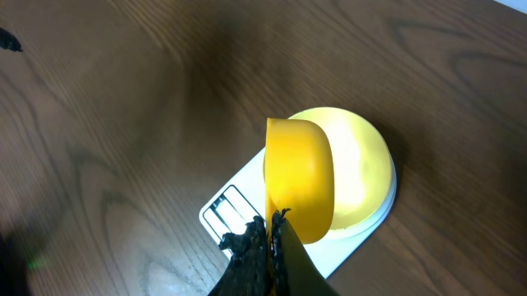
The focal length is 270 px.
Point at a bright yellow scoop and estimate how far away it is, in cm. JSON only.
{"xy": [299, 160], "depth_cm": 11.4}
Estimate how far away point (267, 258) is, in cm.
7.3
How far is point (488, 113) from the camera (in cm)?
31.5
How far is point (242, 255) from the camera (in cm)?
7.4
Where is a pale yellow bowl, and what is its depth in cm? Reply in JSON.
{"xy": [359, 148], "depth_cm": 27.3}
